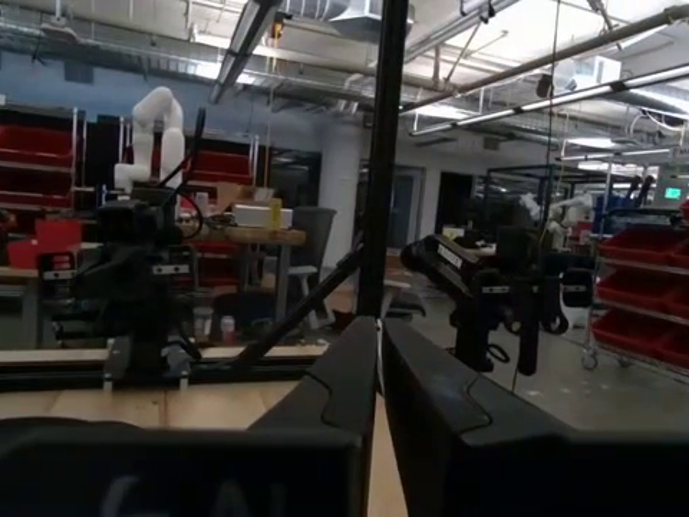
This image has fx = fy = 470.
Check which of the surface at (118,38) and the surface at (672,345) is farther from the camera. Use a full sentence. Of the two, the surface at (118,38) and the surface at (672,345), the farther is the surface at (118,38).
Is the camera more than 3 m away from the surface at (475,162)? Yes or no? Yes
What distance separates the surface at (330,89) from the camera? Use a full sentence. The camera depth at the surface at (330,89) is 4.98 m.
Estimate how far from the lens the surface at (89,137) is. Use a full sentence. In camera coordinates, the surface at (89,137) has a depth of 3.78 m.
